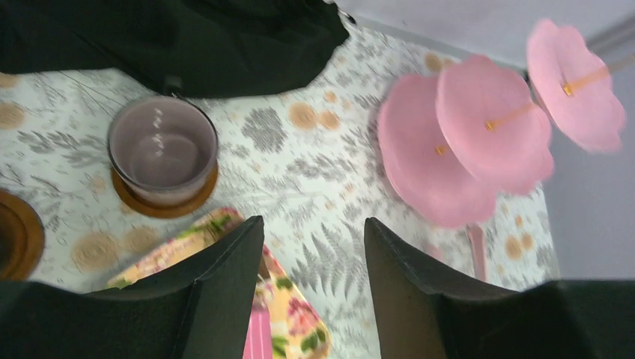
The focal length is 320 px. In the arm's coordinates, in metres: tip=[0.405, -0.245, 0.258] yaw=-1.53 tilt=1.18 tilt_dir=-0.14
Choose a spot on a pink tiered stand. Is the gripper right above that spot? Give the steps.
Pink tiered stand: at (448, 141)
Where the gripper would land: (228, 251)
Error right in the picture ≈ 0.233 m
Error up in the picture ≈ 0.131 m
Picture right, in the arm's axes = (cos(yaw), sin(yaw)) = (cos(-1.53), sin(-1.53)) = (0.041, -0.999)
Picture up, in the arm's axes = (-sin(yaw), cos(yaw)) = (0.999, 0.041)
Move = error right × picture right + error up × picture up = 0.233 × (0.041, -0.999) + 0.131 × (0.999, 0.041) = (0.140, -0.227) m
Goal = tip + move = (0.405, -0.245) + (0.140, -0.227) = (0.545, -0.472) m
Distance to move = √(0.140² + (-0.227)²) = 0.267 m
Lined up (within 0.02 m)? 0.267 ≥ 0.02, so no
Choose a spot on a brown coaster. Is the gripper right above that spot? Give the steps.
Brown coaster: at (166, 203)
Where the gripper would land: (228, 251)
Error right in the picture ≈ -0.070 m
Error up in the picture ≈ 0.046 m
Picture right, in the arm's axes = (cos(yaw), sin(yaw)) = (cos(-1.53), sin(-1.53)) = (0.041, -0.999)
Picture up, in the arm's axes = (-sin(yaw), cos(yaw)) = (0.999, 0.041)
Move = error right × picture right + error up × picture up = -0.070 × (0.041, -0.999) + 0.046 × (0.999, 0.041) = (0.043, 0.072) m
Goal = tip + move = (0.405, -0.245) + (0.043, 0.072) = (0.448, -0.173) m
Distance to move = √(0.043² + 0.072²) = 0.084 m
Lined up (within 0.02 m)? 0.084 ≥ 0.02, so no
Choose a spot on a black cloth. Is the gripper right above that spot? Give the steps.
Black cloth: at (187, 45)
Where the gripper would land: (228, 251)
Error right in the picture ≈ -0.069 m
Error up in the picture ≈ 0.205 m
Picture right, in the arm's axes = (cos(yaw), sin(yaw)) = (cos(-1.53), sin(-1.53)) = (0.041, -0.999)
Picture up, in the arm's axes = (-sin(yaw), cos(yaw)) = (0.999, 0.041)
Move = error right × picture right + error up × picture up = -0.069 × (0.041, -0.999) + 0.205 × (0.999, 0.041) = (0.202, 0.077) m
Goal = tip + move = (0.405, -0.245) + (0.202, 0.077) = (0.607, -0.168) m
Distance to move = √(0.202² + 0.077²) = 0.216 m
Lined up (within 0.02 m)? 0.216 ≥ 0.02, so no
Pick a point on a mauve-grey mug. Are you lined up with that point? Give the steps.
Mauve-grey mug: at (163, 149)
Where the gripper would land: (228, 251)
Error right in the picture ≈ -0.081 m
Error up in the picture ≈ 0.106 m
Picture right, in the arm's axes = (cos(yaw), sin(yaw)) = (cos(-1.53), sin(-1.53)) = (0.041, -0.999)
Picture up, in the arm's axes = (-sin(yaw), cos(yaw)) = (0.999, 0.041)
Move = error right × picture right + error up × picture up = -0.081 × (0.041, -0.999) + 0.106 × (0.999, 0.041) = (0.103, 0.085) m
Goal = tip + move = (0.405, -0.245) + (0.103, 0.085) = (0.508, -0.160) m
Distance to move = √(0.103² + 0.085²) = 0.134 m
Lined up (within 0.02 m)? 0.134 ≥ 0.02, so no
